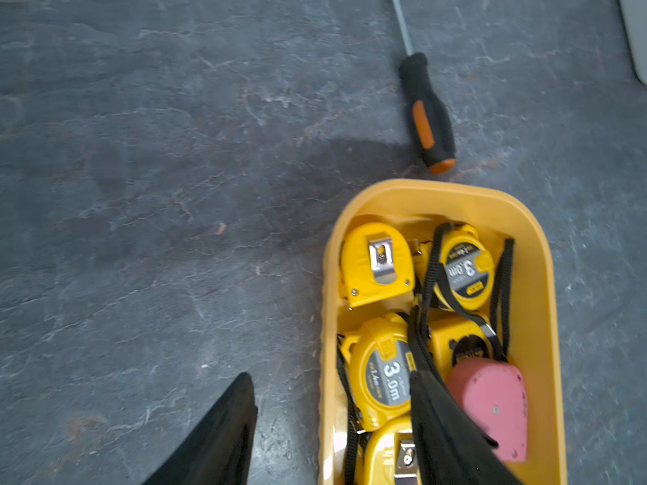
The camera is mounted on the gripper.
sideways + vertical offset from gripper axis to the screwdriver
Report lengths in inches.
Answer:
3.3 inches to the right, 2.2 inches up.
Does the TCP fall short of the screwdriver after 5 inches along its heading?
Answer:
Yes.
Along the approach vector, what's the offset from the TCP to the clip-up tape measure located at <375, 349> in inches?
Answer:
2.8 inches.
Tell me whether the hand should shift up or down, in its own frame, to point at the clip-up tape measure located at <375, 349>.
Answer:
Down.
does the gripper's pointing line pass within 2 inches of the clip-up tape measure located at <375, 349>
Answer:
No.
